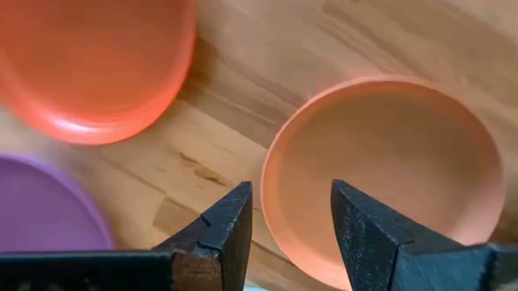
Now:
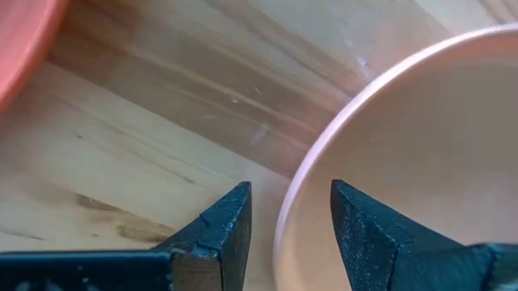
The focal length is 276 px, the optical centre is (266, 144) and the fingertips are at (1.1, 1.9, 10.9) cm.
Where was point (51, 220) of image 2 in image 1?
[168, 163]
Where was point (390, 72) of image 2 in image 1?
[315, 97]
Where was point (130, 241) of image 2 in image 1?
[197, 177]
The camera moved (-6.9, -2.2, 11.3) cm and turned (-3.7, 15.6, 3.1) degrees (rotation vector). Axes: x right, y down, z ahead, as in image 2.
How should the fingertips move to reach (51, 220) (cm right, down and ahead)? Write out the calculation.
In image 1: (168, 163)
Lens distortion: small
Corrected for the turn = (168, 163) rotated by (3.7, -15.6, -3.1) degrees = (73, 155)
Shift in y = 155 - 220 = -65 px
Pixels from centre = 155 - 144 = 11 px
Depth = (focal length * move down - pixels from centre * move ahead) / shift = (276 * (-2.2) - 11 * 11.3) / (-65) = (-607.2 - 124.3) / (-65) = -731.5 / (-65) = 11.3 cm
Right of the camera ~ -9.0 cm
Down from the camera ~ 3.1 cm
Offset = (right, down, depth) - fingertips = (-9.0, 3.1, 11.3) - (1.1, 1.9, 10.9) = (-10.1, 1.2, 0.4) cm
Would closing now pinch that exact spot? no
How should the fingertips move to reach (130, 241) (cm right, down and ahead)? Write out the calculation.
In image 1: (197, 177)
Lens distortion: small
Corrected for the turn = (197, 177) rotated by (3.7, -15.6, -3.1) degrees = (111, 168)
Shift in y = 168 - 241 = -73 px
Pixels from centre = 168 - 144 = 24 px
Depth = (focal length * move down - pixels from centre * move ahead) / shift = (276 * (-2.2) - 24 * 11.3) / (-73) = (-607.2 - 271.2) / (-73) = -878.4 / (-73) = 12.0 cm
Right of the camera = (x - centre x) * depth / focal length = (130 - 266) * 12.0 / 276 = -5.9 cm
Down from the camera = (y - centre y) * depth / focal length = (241 - 144) * 12.0 / 276 = 4.2 cm
Offset = (right, down, depth) - fingertips = (-5.9, 4.2, 12.0) - (1.1, 1.9, 10.9) = (-7.0, 2.3, 1.1) cm
Would closing now pinch that exact spot? no
